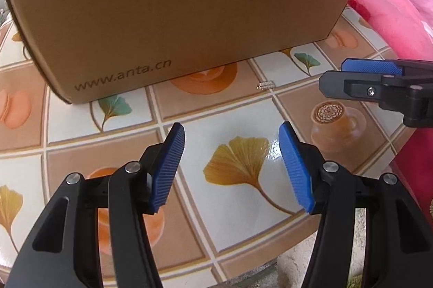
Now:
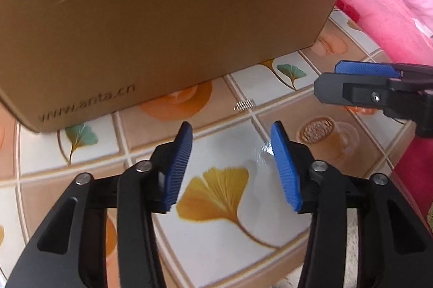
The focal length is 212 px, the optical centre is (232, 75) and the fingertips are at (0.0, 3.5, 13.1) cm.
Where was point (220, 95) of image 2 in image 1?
[245, 76]
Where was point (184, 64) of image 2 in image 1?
[216, 45]
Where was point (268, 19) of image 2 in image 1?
[290, 11]
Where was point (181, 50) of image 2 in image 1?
[216, 32]
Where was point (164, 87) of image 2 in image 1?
[195, 65]
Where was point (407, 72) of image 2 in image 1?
[407, 68]
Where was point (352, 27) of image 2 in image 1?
[363, 24]
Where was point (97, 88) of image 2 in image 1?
[136, 61]
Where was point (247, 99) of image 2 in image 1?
[268, 80]
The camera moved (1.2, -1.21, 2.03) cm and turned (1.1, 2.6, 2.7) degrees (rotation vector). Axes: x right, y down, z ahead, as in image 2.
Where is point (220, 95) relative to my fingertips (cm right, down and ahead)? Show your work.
In image 1: (245, 76)
Lens distortion: small
With the camera's turn undone = (245, 76) rotated by (-1.1, -2.6, -2.7) degrees = (235, 80)
Shift in x = 235 − 220 = 15 px
Pixels from centre = 235 − 232 = 3 px
Depth = (focal length × move right − pixels from centre × move ahead) / shift = (212 × 1.2 − 3 × 2.03) / 15 = (254.4 − 6.09) / 15 = 248.31 / 15 = 16.6 cm
Right of the camera = (x − centre x) × depth / focal length = (220 − 232) × 16.6 / 212 = -0.9 cm
Down from the camera = (y − centre y) × depth / focal length = (95 − 75) × 16.6 / 212 = 1.6 cm
From the fingertips = (right, down, depth) − fingertips = (-0.9, 1.6, 16.6) − (0.0, 3.5, 13.1) = (-0.9, -1.9, 3.5) cm
Would closing now pinch that exact spot? no
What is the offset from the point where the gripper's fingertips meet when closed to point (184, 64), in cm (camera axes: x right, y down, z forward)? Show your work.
In image 1: (216, 45)
Lens distortion: small
With the camera's turn undone = (216, 45) rotated by (-1.1, -2.6, -2.7) degrees = (205, 50)
Shift in x = 205 − 184 = 21 px
Pixels from centre = 205 − 232 = -27 px
Depth = (focal length × move right − pixels from centre × move ahead) / shift = (212 × 1.2 − (-27) × 2.03) / 21 = (254.4 − (-54.81)) / 21 = 309.21 / 21 = 14.7 cm
Right of the camera = (x − centre x) × depth / focal length = (184 − 232) × 14.7 / 212 = -3.3 cm
Down from the camera = (y − centre y) × depth / focal length = (64 − 75) × 14.7 / 212 = -0.8 cm
From the fingertips = (right, down, depth) − fingertips = (-3.3, -0.8, 14.7) − (0.0, 3.5, 13.1) = (-3.3, -4.3, 1.6) cm
Would closing now pinch that exact spot? no
